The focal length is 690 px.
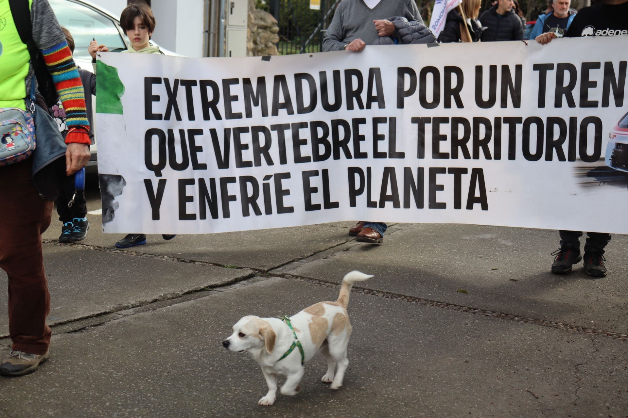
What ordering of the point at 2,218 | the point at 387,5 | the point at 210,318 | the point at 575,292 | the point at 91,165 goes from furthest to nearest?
the point at 91,165 → the point at 387,5 → the point at 575,292 → the point at 210,318 → the point at 2,218

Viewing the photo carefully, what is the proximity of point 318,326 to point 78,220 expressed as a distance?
10.8ft

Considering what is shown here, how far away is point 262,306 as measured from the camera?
13.2 feet

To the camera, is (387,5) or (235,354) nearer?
(235,354)

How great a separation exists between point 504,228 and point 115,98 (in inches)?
143

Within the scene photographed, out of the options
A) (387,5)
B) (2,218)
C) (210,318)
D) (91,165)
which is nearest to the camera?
(2,218)

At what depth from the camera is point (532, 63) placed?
4.59 metres

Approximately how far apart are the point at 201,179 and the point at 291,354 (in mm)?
2455

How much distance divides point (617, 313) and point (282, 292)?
2.03 metres

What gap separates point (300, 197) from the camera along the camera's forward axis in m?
4.96

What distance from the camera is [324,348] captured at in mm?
3010

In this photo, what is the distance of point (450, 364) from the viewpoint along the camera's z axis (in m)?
3.32

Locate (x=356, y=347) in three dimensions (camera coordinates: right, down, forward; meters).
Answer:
(0.21, 0.70, 3.51)

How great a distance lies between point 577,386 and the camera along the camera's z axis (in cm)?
312

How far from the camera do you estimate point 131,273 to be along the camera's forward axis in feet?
15.1

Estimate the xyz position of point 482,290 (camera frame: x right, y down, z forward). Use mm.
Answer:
(1100, 535, 4508)

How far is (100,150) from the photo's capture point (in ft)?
15.9

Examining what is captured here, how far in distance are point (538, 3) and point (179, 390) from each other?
30.1 meters

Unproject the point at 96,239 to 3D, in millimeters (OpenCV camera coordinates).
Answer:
(-1748, 244, 5566)

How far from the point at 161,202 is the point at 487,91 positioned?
2.39 m

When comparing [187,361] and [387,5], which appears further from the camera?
[387,5]

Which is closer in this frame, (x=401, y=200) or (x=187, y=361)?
(x=187, y=361)

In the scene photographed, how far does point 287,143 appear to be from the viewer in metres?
4.96
